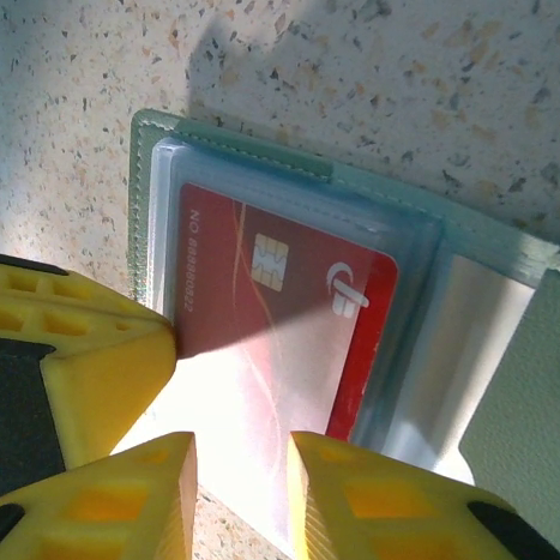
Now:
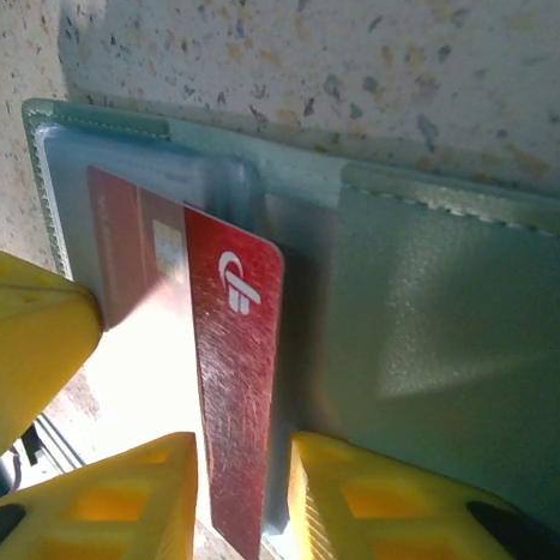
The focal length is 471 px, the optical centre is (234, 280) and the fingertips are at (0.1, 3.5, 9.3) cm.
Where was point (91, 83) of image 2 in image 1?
[227, 106]
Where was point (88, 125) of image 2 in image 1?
[222, 149]
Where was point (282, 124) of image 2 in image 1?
[478, 192]
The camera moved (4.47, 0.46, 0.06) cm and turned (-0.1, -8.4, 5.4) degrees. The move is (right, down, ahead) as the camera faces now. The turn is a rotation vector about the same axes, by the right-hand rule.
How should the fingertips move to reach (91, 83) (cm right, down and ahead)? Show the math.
Same point in image 1: (227, 106)
Lens distortion: small
Corrected for the turn = (227, 106) rotated by (0.1, 8.4, -5.4) degrees = (280, 102)
Shift in x = 280 - 91 = 189 px
Pixels from centre = 280 - 234 = 46 px
Depth = (focal length * move right - pixels from centre * move ahead) / shift = (471 * 4.47 - 46 * 0.06) / 189 = (2105.37 - 2.76) / 189 = 2102.61 / 189 = 11.1 cm
Right of the camera = (x - centre x) * depth / focal length = (91 - 234) * 11.1 / 471 = -3.4 cm
Down from the camera = (y - centre y) * depth / focal length = (83 - 280) * 11.1 / 471 = -4.6 cm
From the fingertips = (right, down, depth) - fingertips = (-3.4, -4.6, 11.1) - (0.1, 3.5, 9.3) = (-3.5, -8.1, 1.8) cm
Between the fingers? no
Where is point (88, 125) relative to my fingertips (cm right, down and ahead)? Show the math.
Same point in image 1: (222, 149)
Lens distortion: small
Corrected for the turn = (222, 149) rotated by (0.1, 8.4, -5.4) degrees = (279, 146)
Shift in x = 279 - 88 = 191 px
Pixels from centre = 279 - 234 = 45 px
Depth = (focal length * move right - pixels from centre * move ahead) / shift = (471 * 4.47 - 45 * 0.06) / 191 = (2105.37 - 2.7) / 191 = 2102.67 / 191 = 11.0 cm
Right of the camera = (x - centre x) * depth / focal length = (88 - 234) * 11.0 / 471 = -3.4 cm
Down from the camera = (y - centre y) * depth / focal length = (125 - 280) * 11.0 / 471 = -3.6 cm
From the fingertips = (right, down, depth) - fingertips = (-3.4, -3.6, 11.0) - (0.1, 3.5, 9.3) = (-3.5, -7.1, 1.7) cm
Between the fingers? no
